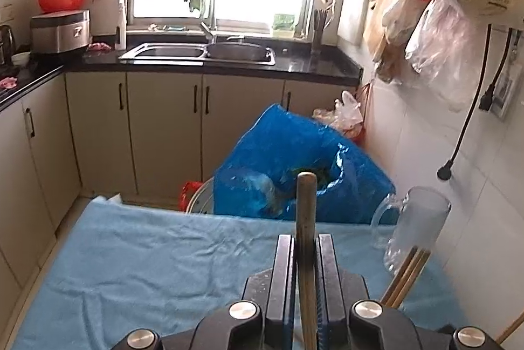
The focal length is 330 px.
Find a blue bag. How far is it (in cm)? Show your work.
Location: (255, 183)
Edges: (227, 158), (380, 169)
Size in the image = sqrt((380 - 227)^2 + (169 - 158)^2) = 153 px
Actual size ≈ 40.3 cm
Depth = focal length * actual size / size in the image = 330 * 40.3 / 153 = 86.9 cm
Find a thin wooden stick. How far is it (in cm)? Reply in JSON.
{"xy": [399, 274], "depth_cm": 34.0}
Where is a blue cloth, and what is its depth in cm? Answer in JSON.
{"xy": [130, 269], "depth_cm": 46.8}
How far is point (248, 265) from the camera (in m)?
0.534
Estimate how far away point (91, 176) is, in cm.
155.1
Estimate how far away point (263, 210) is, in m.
0.836
